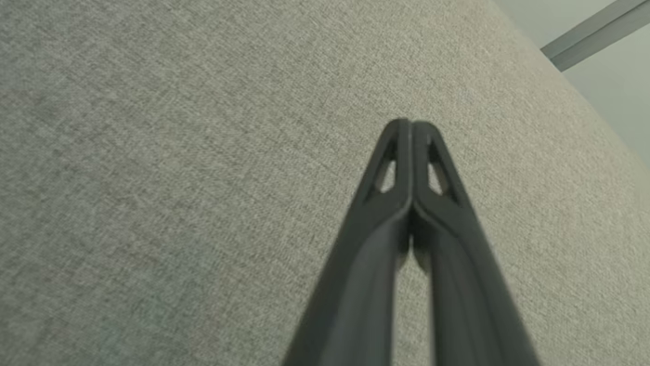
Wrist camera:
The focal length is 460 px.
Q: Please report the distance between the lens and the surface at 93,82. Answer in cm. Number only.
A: 15
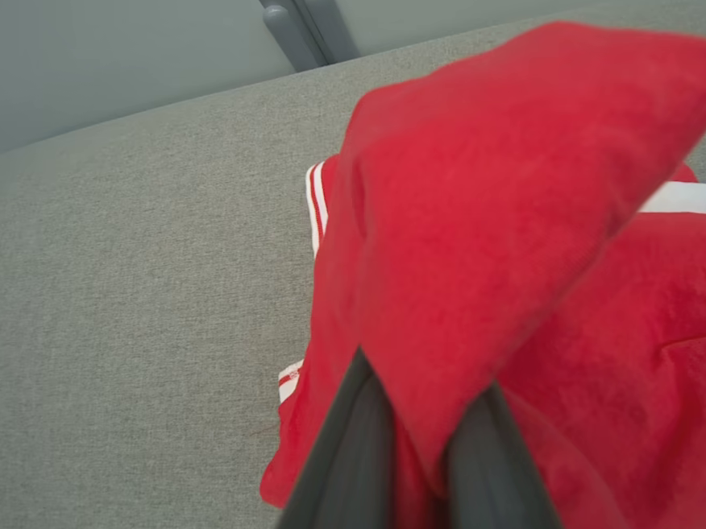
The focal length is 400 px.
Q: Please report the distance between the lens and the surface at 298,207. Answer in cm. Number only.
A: 26
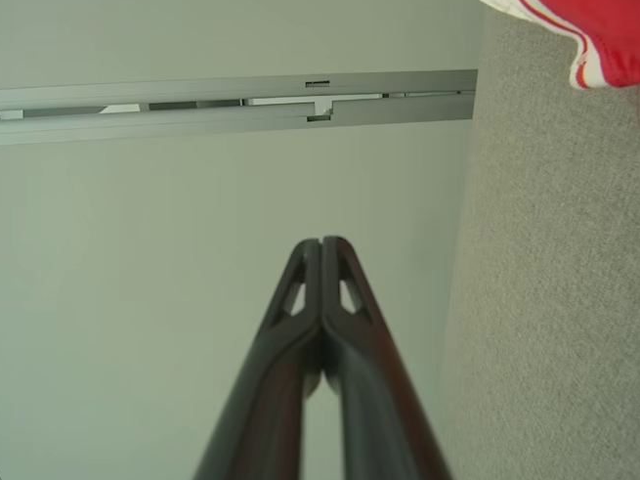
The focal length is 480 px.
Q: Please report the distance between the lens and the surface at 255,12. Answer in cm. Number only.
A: 44
